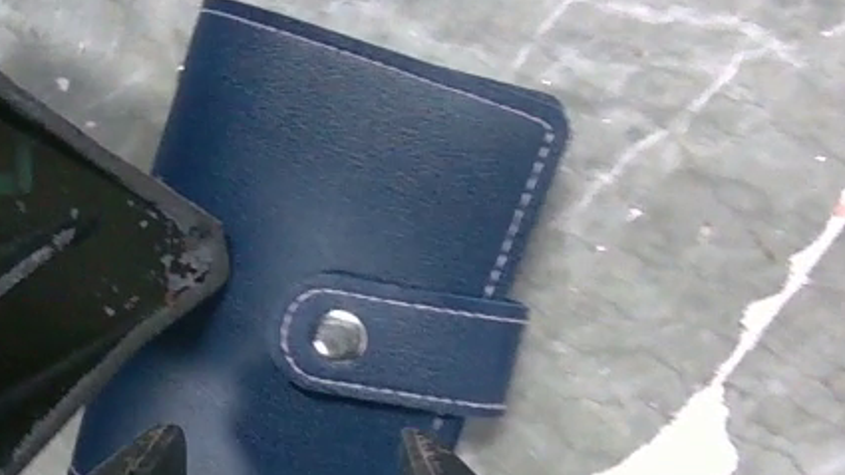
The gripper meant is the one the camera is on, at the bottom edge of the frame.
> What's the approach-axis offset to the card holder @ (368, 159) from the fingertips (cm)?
4.7
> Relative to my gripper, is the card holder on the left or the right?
right
